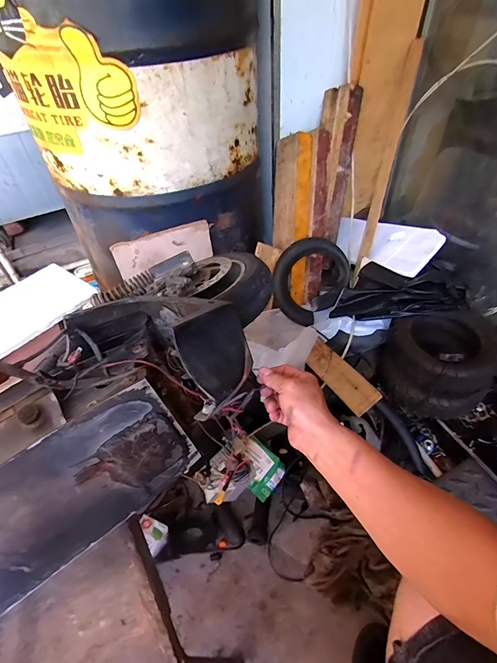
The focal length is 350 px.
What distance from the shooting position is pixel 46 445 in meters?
0.337

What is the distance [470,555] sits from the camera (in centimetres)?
35.2

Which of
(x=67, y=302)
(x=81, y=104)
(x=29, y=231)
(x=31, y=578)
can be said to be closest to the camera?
(x=31, y=578)

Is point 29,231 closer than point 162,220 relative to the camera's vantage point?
No

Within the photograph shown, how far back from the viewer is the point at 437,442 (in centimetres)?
92.1

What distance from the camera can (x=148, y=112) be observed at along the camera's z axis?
0.686 m

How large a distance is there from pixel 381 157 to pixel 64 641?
3.972 feet

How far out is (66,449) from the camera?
349 mm

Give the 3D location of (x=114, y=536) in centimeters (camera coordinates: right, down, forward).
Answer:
(-18.1, 27.7, 47.9)

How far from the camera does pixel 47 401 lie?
0.359 metres

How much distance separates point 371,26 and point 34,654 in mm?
1299

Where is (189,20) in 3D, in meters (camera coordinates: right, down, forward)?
(-0.105, -0.552, 0.631)

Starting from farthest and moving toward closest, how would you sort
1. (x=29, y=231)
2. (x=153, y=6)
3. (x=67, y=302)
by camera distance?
(x=29, y=231) > (x=67, y=302) > (x=153, y=6)

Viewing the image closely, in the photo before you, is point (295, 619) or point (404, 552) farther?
point (295, 619)

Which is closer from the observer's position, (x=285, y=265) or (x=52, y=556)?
(x=52, y=556)

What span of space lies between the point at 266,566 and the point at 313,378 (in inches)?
20.20

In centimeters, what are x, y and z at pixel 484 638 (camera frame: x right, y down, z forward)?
(23.0, 29.9, 34.1)

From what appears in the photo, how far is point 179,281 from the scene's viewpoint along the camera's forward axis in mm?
528

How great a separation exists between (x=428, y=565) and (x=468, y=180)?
93.2 centimetres

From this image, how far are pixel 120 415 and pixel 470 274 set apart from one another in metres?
1.199

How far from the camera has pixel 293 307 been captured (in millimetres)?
963

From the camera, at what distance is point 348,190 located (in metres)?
1.041

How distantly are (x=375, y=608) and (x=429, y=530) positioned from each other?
47.3cm
